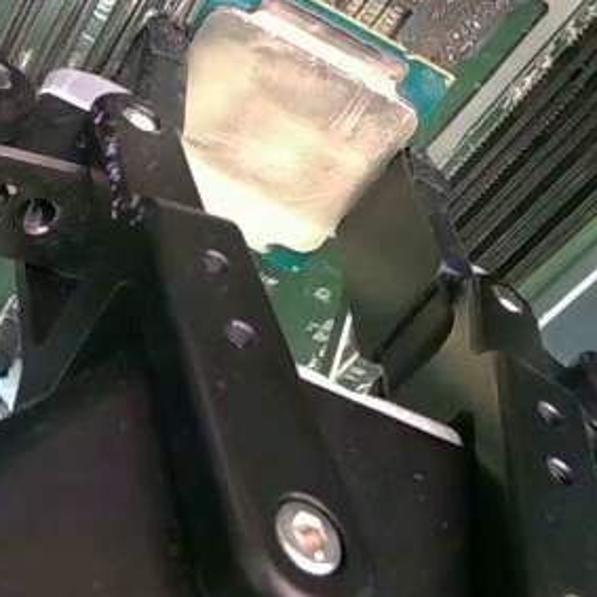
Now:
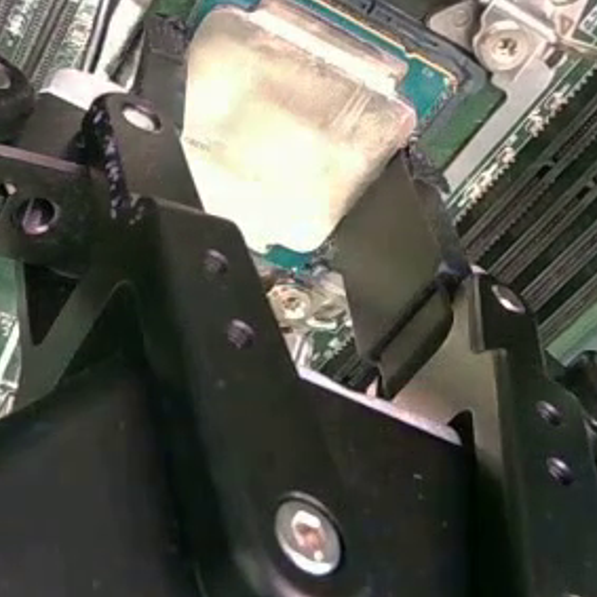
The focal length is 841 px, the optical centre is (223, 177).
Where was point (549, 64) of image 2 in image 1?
out of view
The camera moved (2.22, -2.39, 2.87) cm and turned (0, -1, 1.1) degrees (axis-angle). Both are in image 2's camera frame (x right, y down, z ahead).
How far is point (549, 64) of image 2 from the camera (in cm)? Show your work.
In image 1: out of view, so can't triangulate
Depth by eye ≈ 14.8 cm
